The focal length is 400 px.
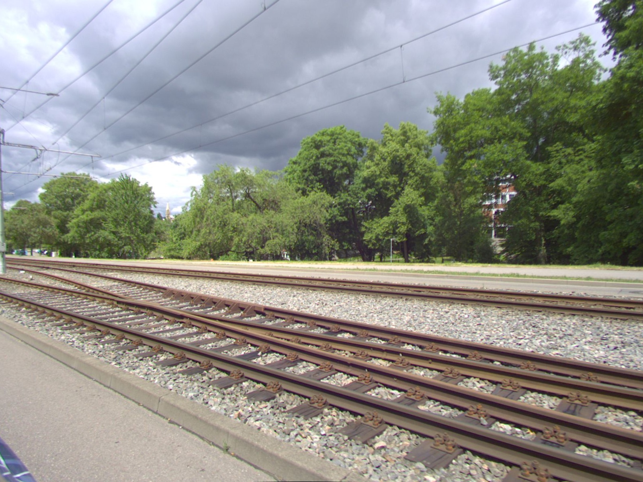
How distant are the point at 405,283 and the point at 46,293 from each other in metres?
12.5

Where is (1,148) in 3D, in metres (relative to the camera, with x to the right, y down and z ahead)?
(-19.00, -5.32, 23.07)

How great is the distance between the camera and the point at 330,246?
47923 millimetres

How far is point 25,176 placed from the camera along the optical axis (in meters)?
23.8

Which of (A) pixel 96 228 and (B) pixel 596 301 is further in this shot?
(A) pixel 96 228

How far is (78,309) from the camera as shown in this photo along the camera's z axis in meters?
10.0

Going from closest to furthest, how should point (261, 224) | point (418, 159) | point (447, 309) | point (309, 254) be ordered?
1. point (447, 309)
2. point (261, 224)
3. point (418, 159)
4. point (309, 254)

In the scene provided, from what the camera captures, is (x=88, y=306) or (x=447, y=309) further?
(x=88, y=306)

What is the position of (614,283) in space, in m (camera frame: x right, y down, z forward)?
(8.74, 1.25, 12.31)

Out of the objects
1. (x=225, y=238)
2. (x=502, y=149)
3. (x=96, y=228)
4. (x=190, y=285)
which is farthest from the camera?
(x=96, y=228)

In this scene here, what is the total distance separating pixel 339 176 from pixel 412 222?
939cm

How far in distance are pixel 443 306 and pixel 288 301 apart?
3.67m

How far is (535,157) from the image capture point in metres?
40.1

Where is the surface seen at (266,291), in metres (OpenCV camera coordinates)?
(-1.70, 1.49, 12.29)

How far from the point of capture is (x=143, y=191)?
66.8 meters

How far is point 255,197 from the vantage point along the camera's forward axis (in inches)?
1809

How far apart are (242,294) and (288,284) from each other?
1.78 metres

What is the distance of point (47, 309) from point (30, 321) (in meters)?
0.85

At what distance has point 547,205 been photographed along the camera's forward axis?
115ft

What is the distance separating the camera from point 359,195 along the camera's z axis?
45.5 metres

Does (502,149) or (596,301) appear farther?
(502,149)

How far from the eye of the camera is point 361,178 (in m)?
45.3

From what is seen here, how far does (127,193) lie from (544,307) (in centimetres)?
5733
